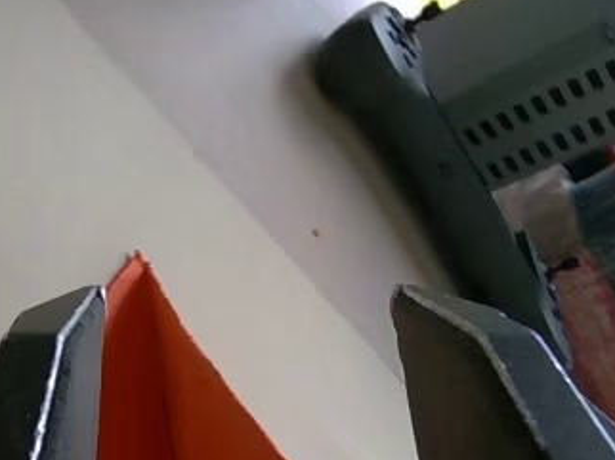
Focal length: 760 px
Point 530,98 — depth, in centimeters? 41.3cm
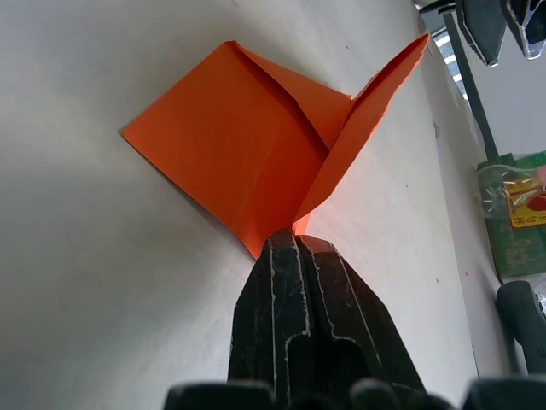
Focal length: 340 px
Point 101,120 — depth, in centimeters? 9.0cm
